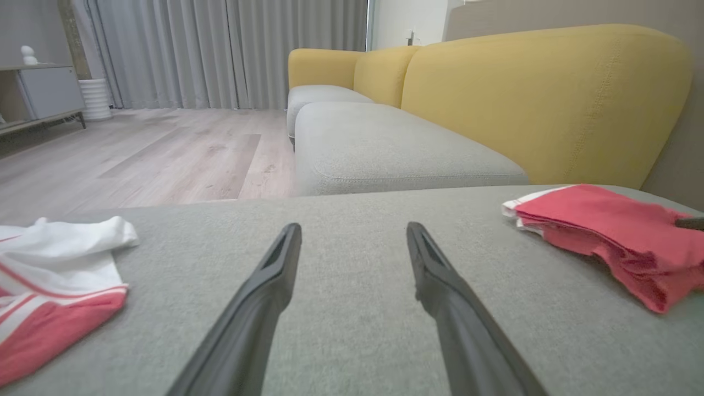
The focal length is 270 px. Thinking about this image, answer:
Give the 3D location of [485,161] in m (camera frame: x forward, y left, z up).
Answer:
(0.670, -0.335, 0.123)

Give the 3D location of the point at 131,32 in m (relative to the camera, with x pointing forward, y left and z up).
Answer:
(2.695, 2.326, 1.884)

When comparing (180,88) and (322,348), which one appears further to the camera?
(180,88)

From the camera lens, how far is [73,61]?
218.8 cm

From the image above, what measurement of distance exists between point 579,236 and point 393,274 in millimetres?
193

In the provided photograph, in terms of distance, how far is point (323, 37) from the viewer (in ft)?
10.258

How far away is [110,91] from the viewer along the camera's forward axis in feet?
9.402

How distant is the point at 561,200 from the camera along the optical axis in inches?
11.58

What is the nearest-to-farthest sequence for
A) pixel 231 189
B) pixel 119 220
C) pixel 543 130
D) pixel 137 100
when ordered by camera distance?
pixel 119 220, pixel 543 130, pixel 231 189, pixel 137 100

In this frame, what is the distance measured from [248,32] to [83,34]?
158.9 centimetres

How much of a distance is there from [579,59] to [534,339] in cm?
71.6

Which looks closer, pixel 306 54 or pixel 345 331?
pixel 345 331

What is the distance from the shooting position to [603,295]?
0.721 ft

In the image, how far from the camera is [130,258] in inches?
9.35

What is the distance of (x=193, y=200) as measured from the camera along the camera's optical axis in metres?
1.125

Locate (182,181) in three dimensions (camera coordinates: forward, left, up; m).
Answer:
(1.296, 0.826, 0.140)

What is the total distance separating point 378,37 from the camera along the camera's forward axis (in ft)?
9.230

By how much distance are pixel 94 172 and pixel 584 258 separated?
1924 millimetres

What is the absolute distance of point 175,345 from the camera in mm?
166

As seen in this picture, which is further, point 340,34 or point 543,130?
point 340,34

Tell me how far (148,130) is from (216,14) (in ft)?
5.250

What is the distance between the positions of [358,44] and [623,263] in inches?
144.45

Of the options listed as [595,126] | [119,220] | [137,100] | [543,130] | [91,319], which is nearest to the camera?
[91,319]
